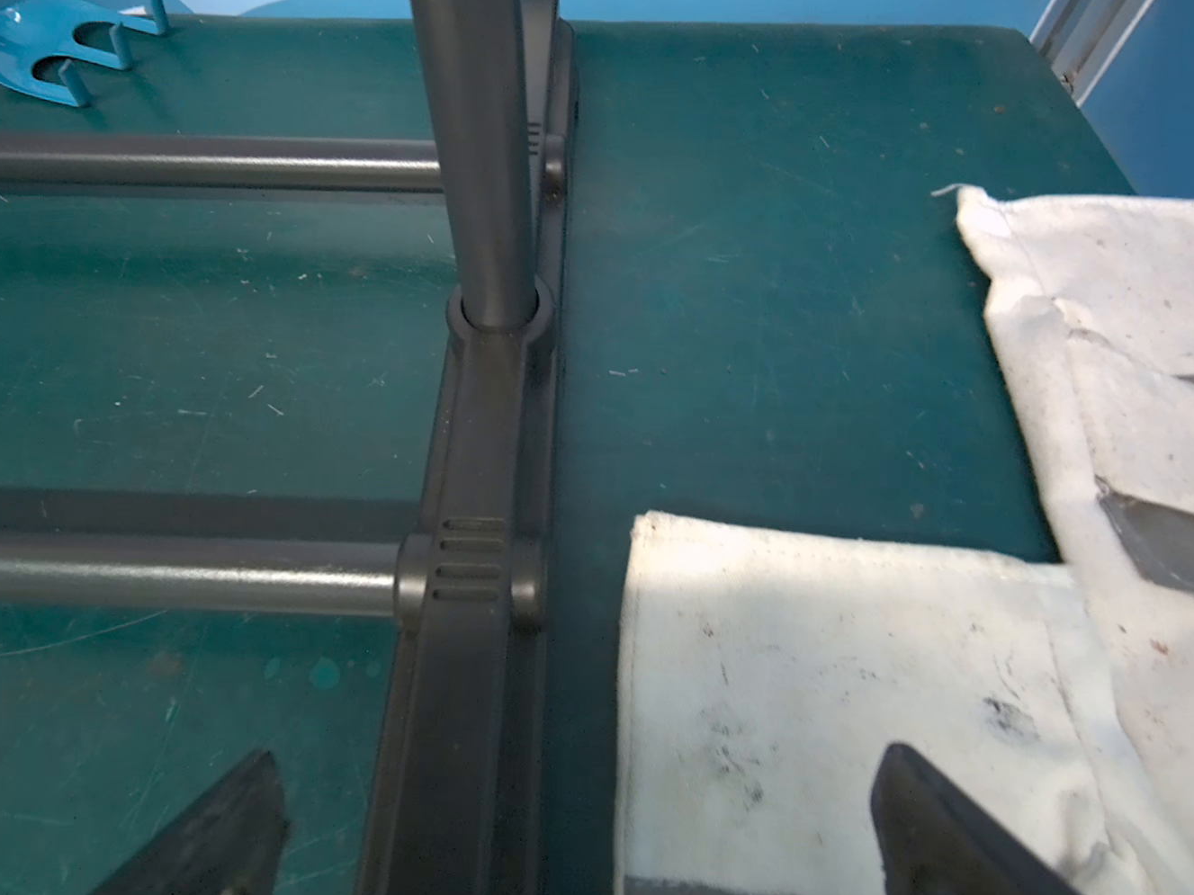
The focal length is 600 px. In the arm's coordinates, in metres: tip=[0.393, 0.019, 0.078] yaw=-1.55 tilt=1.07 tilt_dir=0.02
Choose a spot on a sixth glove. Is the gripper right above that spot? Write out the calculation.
Sixth glove: at (1148, 317)
Where the gripper would land: (566, 831)
Offset right in the image ~ 0.218 m
Offset up in the image ~ 0.157 m
Image right, in the arm's axes = (cos(yaw), sin(yaw)) = (cos(-1.55), sin(-1.55)) = (0.021, -1.000)
Image up, in the arm's axes = (-sin(yaw), cos(yaw)) = (1.000, 0.021)
Move = offset right * image right + offset up * image up = 0.218 * (0.021, -1.000) + 0.157 * (1.000, 0.021) = (0.162, -0.215) m
Target = tip + move = (0.393, 0.019) + (0.162, -0.215) = (0.555, -0.196) m
Distance to move = sqrt(0.162**2 + (-0.215)**2) = 0.269 m
Lined up (within 0.02 m)? 0.269 >= 0.02, so no
